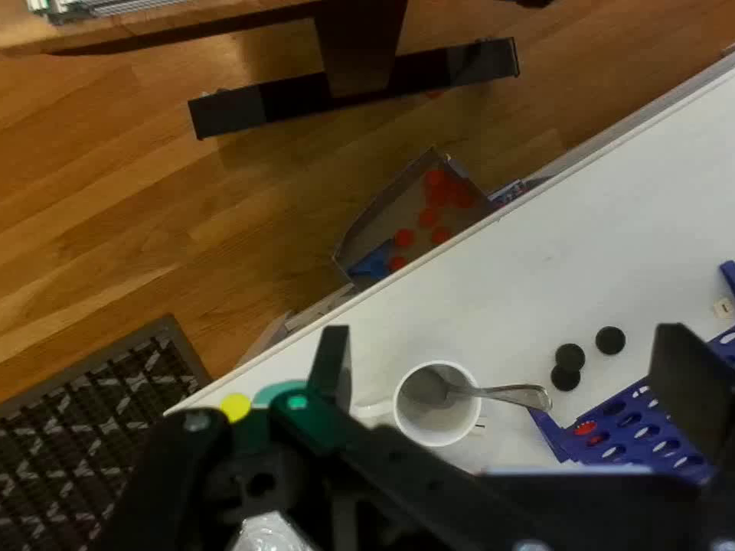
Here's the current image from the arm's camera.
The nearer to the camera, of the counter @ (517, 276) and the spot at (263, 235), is the counter @ (517, 276).
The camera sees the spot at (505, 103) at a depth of 1.2 meters.
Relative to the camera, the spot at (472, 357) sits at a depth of 0.6 meters.
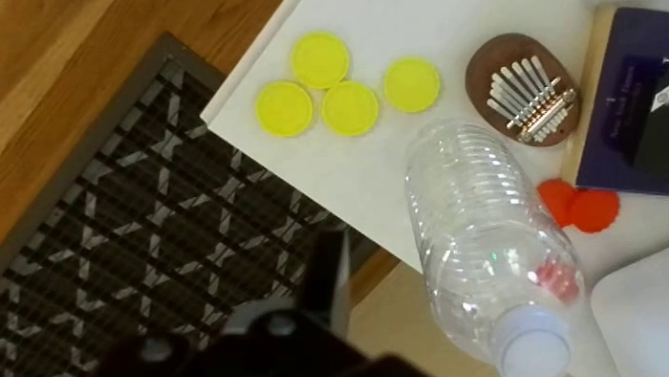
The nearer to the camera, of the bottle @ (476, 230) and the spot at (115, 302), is the bottle @ (476, 230).
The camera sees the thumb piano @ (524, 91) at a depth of 0.4 meters.
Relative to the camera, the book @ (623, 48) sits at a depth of 0.4 meters.
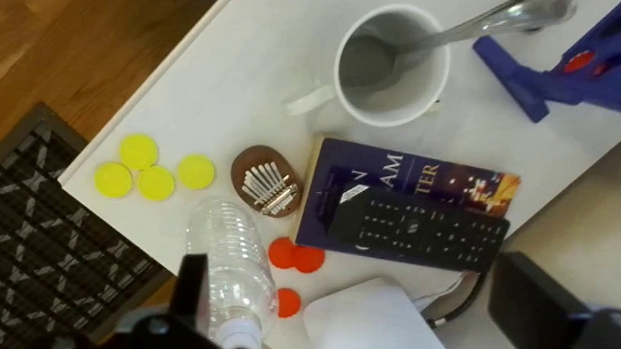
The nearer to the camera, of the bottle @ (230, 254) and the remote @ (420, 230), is the bottle.
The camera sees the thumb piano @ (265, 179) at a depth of 0.5 meters.
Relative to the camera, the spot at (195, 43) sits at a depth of 0.4 meters.
